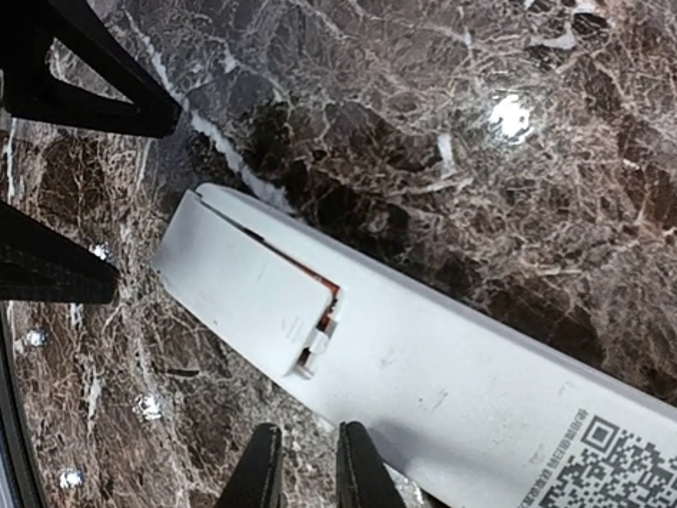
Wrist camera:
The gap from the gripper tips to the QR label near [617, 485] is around 2.4 inches.
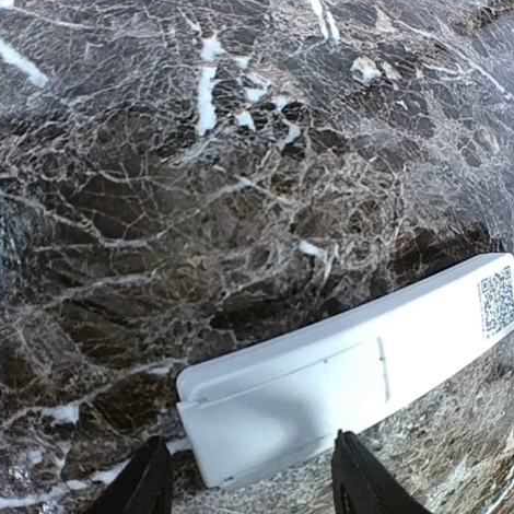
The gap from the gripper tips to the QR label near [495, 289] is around 4.5 inches.
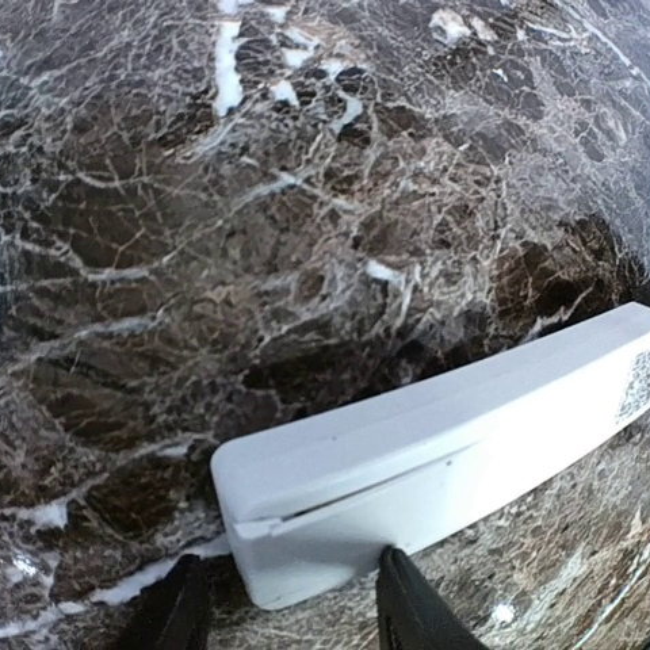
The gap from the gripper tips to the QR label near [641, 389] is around 4.7 inches.
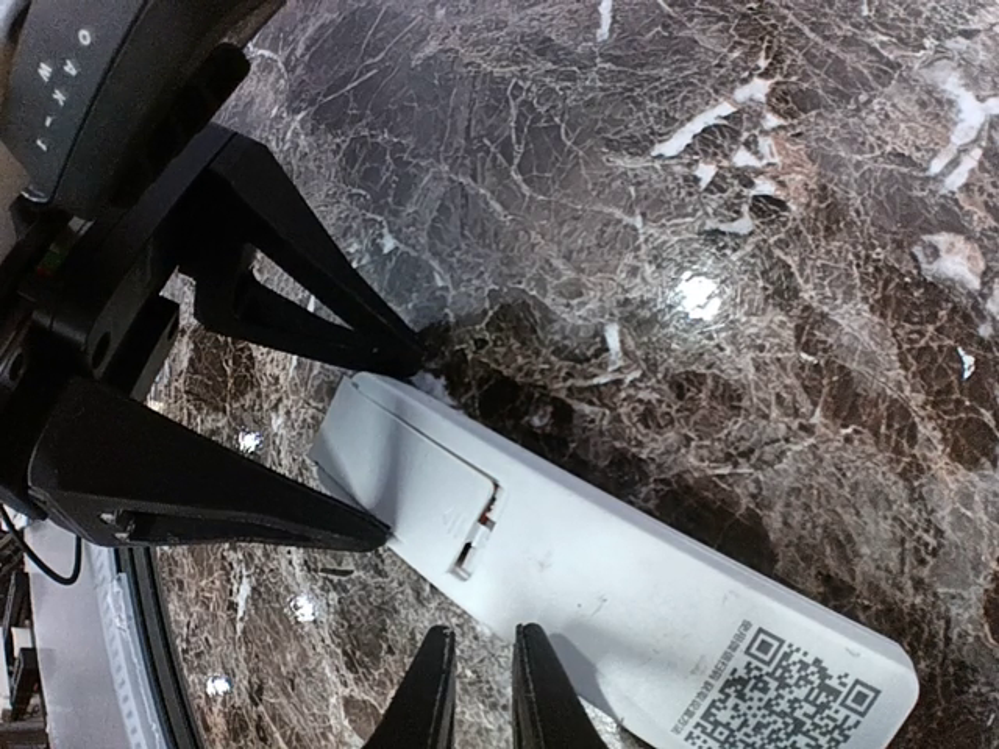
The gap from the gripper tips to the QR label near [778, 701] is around 2.1 inches.
